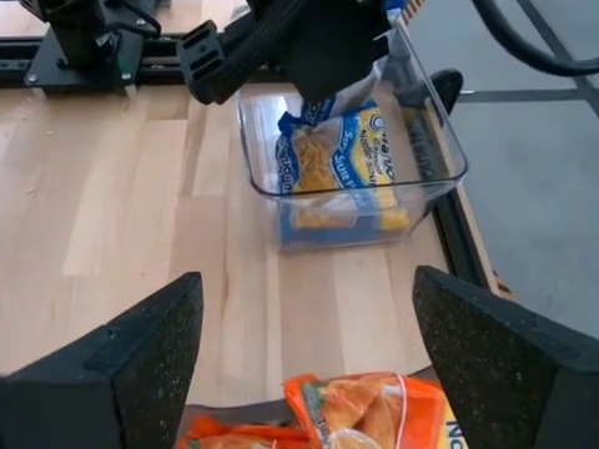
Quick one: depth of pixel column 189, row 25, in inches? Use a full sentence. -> The distance between the lens and pixel column 189, row 25 is 21.3 in.
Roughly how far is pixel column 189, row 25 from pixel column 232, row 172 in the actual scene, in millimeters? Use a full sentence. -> The distance from pixel column 189, row 25 to pixel column 232, row 172 is 272 mm.
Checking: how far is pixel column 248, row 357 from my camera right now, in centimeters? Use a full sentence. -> The distance between the lens and pixel column 248, row 357 is 31.0 cm.
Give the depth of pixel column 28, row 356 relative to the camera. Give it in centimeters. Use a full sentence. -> Looking through the camera, pixel column 28, row 356 is about 29.5 cm away.
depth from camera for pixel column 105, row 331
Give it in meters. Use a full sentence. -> Relative to the camera, pixel column 105, row 331 sits at a depth of 0.069 m.
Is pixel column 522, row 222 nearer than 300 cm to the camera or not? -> yes
